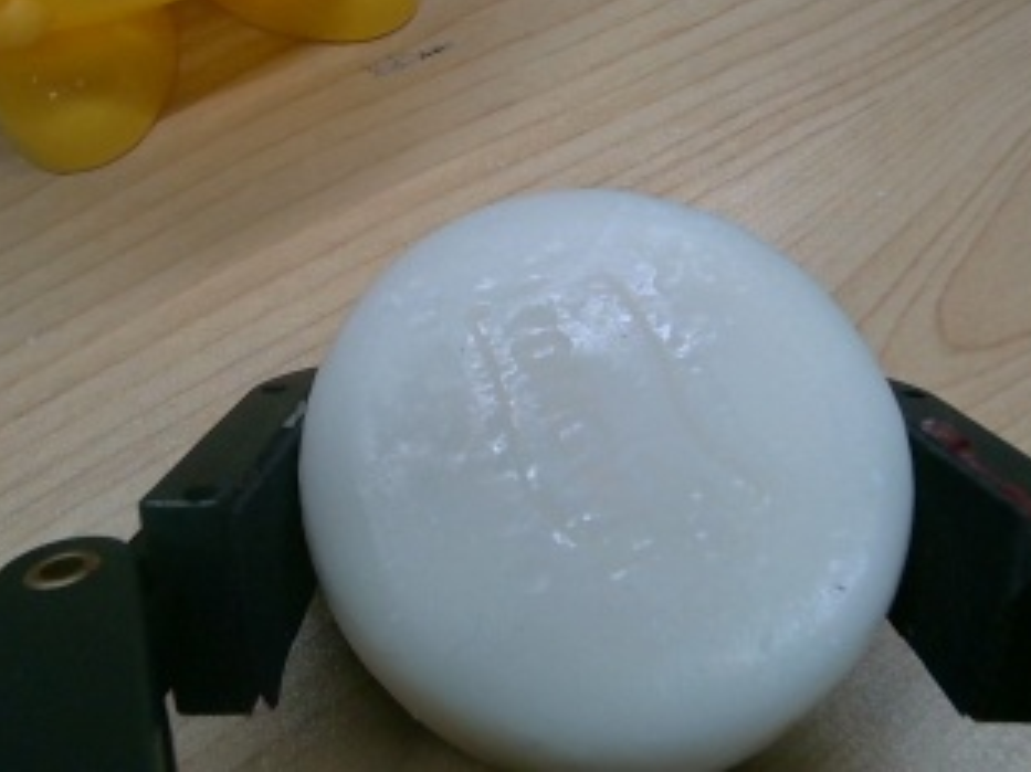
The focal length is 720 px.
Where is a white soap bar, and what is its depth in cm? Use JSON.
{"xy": [605, 462], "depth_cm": 7.0}
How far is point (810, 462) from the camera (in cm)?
7.0
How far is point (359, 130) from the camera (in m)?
0.140
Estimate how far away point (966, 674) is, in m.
0.070
